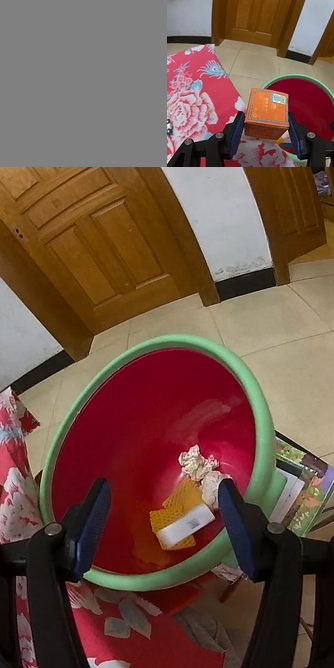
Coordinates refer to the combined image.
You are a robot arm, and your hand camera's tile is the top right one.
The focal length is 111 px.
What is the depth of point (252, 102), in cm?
11.4
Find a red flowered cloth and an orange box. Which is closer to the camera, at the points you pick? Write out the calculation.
Red flowered cloth: pixel (185, 106), depth ~ 16.7 cm
Orange box: pixel (267, 110), depth ~ 11.0 cm
Compare the depths: 11.0 < 16.7
Closer to the camera: orange box
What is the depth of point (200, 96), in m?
0.19
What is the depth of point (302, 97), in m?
0.38
